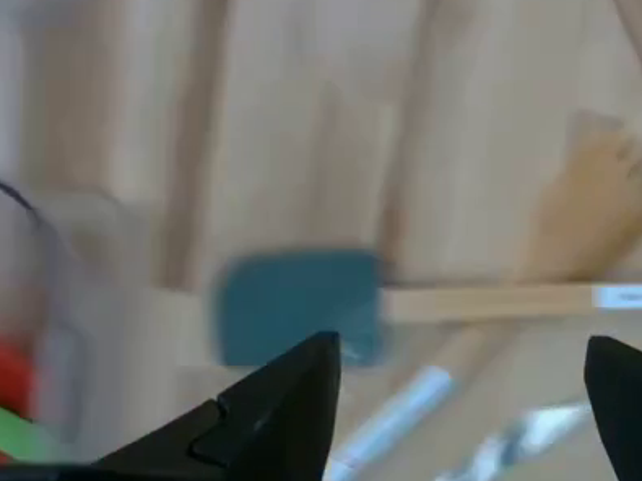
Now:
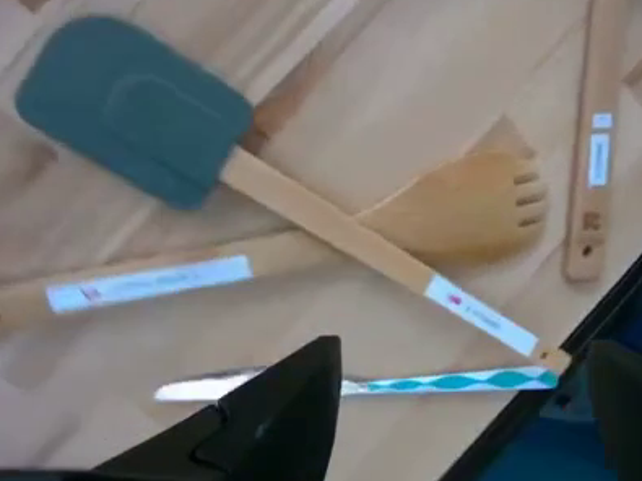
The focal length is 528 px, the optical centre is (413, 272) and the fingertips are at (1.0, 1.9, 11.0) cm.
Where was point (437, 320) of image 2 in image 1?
[623, 319]
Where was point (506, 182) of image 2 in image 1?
[612, 164]
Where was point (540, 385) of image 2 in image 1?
out of view
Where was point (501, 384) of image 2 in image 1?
out of view
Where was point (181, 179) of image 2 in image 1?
[356, 343]
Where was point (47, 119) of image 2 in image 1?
[249, 358]
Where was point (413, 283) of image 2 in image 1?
[586, 305]
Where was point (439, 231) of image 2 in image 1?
[581, 244]
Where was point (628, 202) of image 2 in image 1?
out of view
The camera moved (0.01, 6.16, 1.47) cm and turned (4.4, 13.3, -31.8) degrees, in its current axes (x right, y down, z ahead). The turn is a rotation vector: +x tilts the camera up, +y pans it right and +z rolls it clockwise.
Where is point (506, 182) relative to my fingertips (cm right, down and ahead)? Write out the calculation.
Same point in image 1: (612, 164)
Lens distortion: small
With the camera's turn undone = (612, 164) rotated by (-4.4, -13.3, 31.8) degrees = (500, 290)
Parallax in y = 290 - 182 = 108 px
Pixels from centre = 290 - 272 = 18 px
Depth = (focal length * move down - pixels from centre * move ahead) / parallax = (528 * 6.16 - 18 * 1.47) / 108 = (3252.48 - 26.46) / 108 = 3226.02 / 108 = 29.9 cm
Right of the camera = (x - centre x) * depth / focal length = (506 - 413) * 29.9 / 528 = 5.3 cm
Down from the camera = (y - centre y) * depth / focal length = (182 - 272) * 29.9 / 528 = -5.1 cm
Offset = (right, down, depth) - fingertips = (5.3, -5.1, 29.9) - (1.0, 1.9, 11.0) = (4.3, -7.0, 18.9) cm
Is that point where the fingertips would close? no
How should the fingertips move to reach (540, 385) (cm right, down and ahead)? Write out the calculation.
Same point in image 1: out of view, so can't triangulate
Depth: about 32.6 cm
Right of the camera = (x - centre x) * depth / focal length = (540 - 413) * 32.6 / 528 = 7.8 cm
Down from the camera = (y - centre y) * depth / focal length = (385 - 272) * 32.6 / 528 = 7.0 cm
Offset = (right, down, depth) - fingertips = (7.8, 7.0, 32.6) - (1.0, 1.9, 11.0) = (6.8, 5.1, 21.6) cm
Is that point where the fingertips would close? no
